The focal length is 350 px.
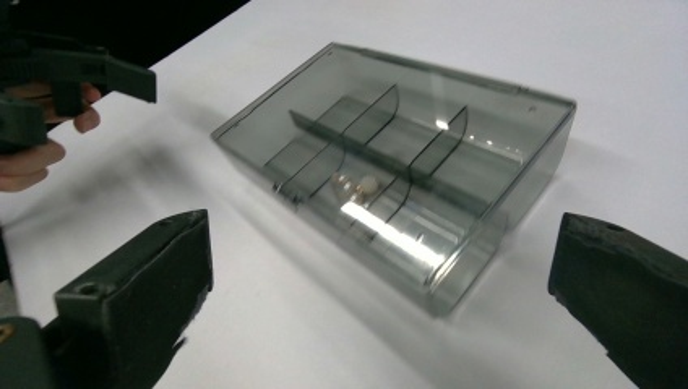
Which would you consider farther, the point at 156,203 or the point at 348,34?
the point at 348,34

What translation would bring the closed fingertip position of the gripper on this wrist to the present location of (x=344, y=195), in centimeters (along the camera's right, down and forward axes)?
(-0.8, -0.6, 12.6)

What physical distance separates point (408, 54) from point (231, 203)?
20.6cm

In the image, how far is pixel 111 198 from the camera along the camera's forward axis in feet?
1.059

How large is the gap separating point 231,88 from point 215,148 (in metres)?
0.097

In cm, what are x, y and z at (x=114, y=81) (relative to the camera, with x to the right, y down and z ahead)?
(-17.7, -8.7, 27.1)

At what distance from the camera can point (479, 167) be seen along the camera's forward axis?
0.726ft

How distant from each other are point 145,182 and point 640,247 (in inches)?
13.76

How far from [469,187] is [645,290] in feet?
0.508

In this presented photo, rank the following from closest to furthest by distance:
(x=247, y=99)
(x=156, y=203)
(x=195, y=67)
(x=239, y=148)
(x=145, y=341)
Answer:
(x=145, y=341)
(x=239, y=148)
(x=156, y=203)
(x=247, y=99)
(x=195, y=67)

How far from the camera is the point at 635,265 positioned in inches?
2.55

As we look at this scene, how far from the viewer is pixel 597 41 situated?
0.868 ft

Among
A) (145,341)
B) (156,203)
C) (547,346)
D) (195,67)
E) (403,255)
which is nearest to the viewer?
(145,341)

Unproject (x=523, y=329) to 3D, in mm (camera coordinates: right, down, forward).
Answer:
(82, 62, 160)

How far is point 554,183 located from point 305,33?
326mm

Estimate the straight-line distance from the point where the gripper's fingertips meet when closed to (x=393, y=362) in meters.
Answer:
0.093

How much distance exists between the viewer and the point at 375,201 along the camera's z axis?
0.748ft

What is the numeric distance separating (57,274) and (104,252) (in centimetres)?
4.2

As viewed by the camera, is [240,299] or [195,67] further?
[195,67]

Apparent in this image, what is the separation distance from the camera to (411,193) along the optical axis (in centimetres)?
22.3

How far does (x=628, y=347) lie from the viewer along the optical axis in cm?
6.8

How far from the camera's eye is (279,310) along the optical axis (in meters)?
0.202

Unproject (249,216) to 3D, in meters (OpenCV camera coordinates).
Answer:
(-0.068, 0.016, 0.256)

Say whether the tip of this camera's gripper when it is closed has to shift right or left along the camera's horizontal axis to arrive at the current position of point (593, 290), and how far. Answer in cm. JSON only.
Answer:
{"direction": "right", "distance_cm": 4.4}

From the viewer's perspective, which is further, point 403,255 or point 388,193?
point 388,193

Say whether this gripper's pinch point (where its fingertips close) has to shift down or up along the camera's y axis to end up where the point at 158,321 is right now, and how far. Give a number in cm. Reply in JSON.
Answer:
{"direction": "down", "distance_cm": 1.8}

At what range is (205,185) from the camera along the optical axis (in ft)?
0.962
